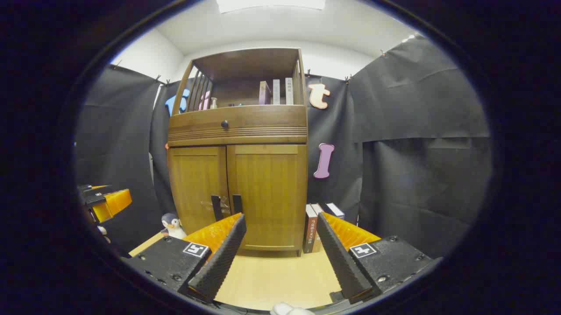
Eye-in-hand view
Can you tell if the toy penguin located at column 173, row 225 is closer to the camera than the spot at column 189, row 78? Yes.
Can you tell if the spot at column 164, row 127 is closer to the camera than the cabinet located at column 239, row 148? No.
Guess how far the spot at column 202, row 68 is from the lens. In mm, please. The spot at column 202, row 68 sits about 571 millimetres away.
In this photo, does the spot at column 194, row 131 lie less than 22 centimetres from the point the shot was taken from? No.
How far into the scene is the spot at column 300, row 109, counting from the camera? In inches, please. Estimated at 18.3 inches.
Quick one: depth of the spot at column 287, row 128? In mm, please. Estimated at 465 millimetres.
